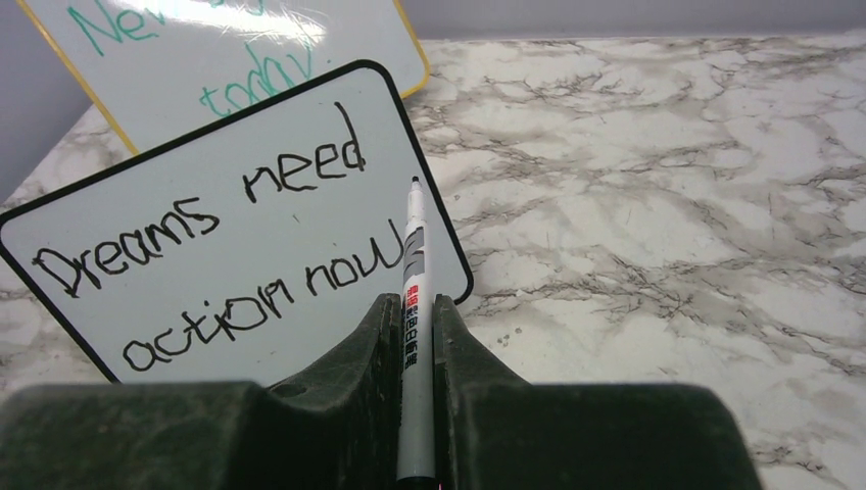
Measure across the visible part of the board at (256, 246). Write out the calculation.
Physical span ≈ 29.6 cm
Edge pixels: (67, 329), (429, 172)
Apparent span = √((429 - 67)² + (329 - 172)²) = 395 px
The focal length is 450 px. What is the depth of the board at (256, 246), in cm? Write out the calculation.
Distance = focal length · physical span / apparent span = 450 · 29.6 / 395 = 33.7 cm
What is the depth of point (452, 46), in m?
0.64
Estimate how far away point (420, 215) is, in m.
0.17
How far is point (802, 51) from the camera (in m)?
0.52
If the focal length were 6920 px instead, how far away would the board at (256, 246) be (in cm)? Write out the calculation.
Distance = focal length · physical span / apparent span = 6920 · 29.6 / 395 = 518.6 cm
